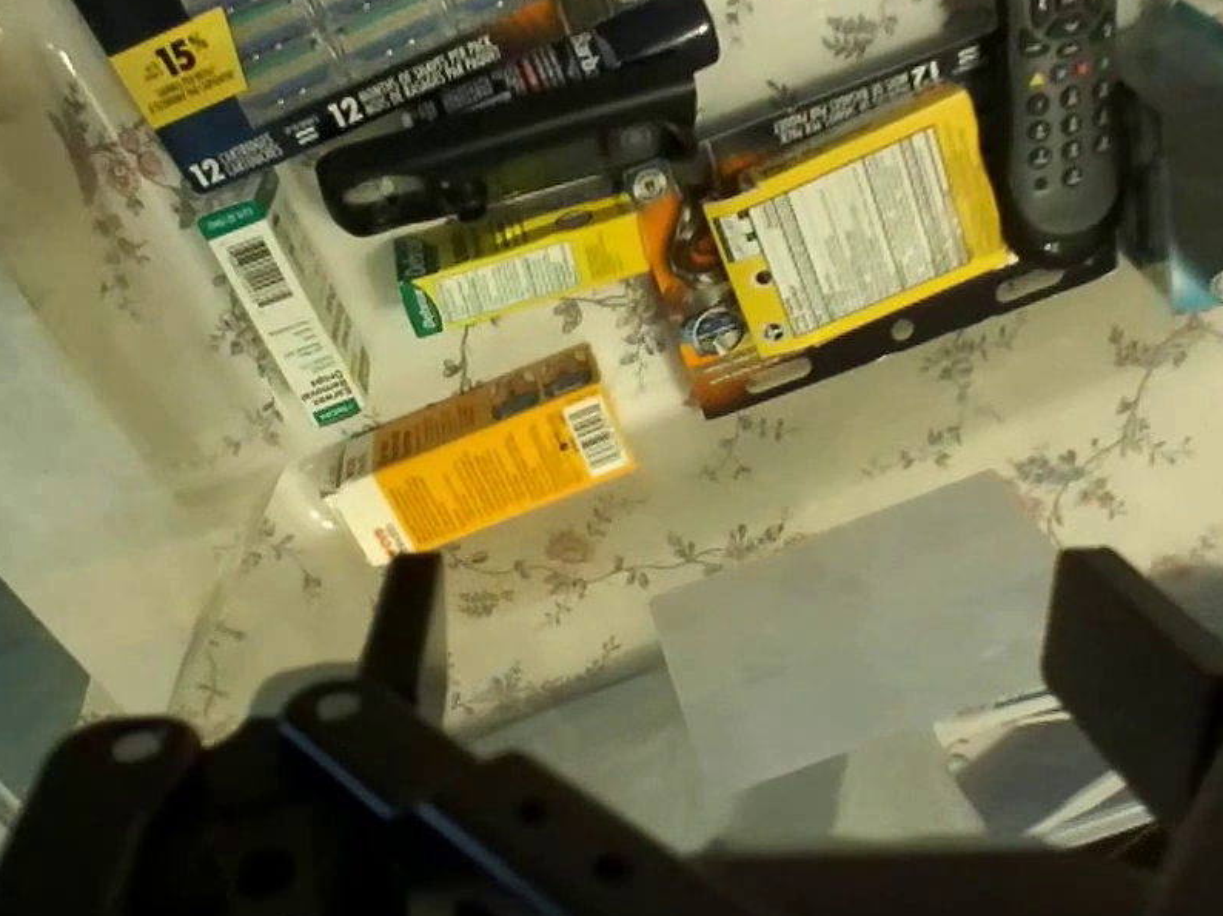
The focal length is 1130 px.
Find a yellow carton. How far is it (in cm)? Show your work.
Pixel: (860, 227)
Endpoints: (730, 283), (984, 171)
Apparent size = √((984 - 730)² + (283 - 171)²) = 278 px
Physical size ≈ 11.1 cm
Depth = focal length · physical size / apparent size = 1130 · 11.1 / 278 = 45.1 cm
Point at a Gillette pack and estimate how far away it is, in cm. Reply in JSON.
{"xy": [291, 8], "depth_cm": 42.3}
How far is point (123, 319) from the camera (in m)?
0.498
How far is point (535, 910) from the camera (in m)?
0.082
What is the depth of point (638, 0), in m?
0.437
